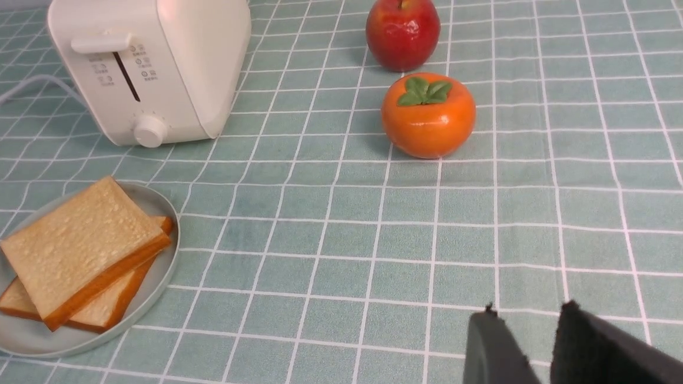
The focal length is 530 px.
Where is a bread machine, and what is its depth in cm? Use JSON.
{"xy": [151, 52], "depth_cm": 47.7}
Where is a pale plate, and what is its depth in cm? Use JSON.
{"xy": [20, 336], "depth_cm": 44.2}
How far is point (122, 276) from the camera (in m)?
0.45
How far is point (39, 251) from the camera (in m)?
0.45
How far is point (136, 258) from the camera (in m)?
0.45
